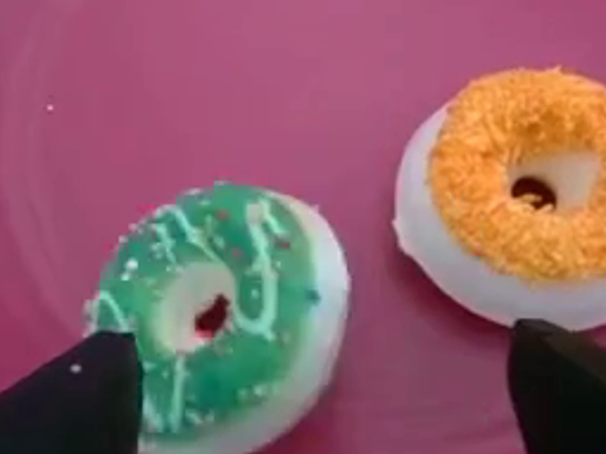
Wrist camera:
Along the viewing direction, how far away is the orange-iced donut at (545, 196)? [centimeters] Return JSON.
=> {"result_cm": 14.0}
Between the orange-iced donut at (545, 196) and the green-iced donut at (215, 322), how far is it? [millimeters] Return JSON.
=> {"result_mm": 63}
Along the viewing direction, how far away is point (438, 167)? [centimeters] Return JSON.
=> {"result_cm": 13.3}
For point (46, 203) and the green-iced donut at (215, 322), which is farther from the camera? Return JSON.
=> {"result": "point (46, 203)"}
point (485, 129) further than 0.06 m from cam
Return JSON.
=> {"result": true}
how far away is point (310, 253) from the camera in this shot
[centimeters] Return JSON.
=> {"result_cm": 12.1}
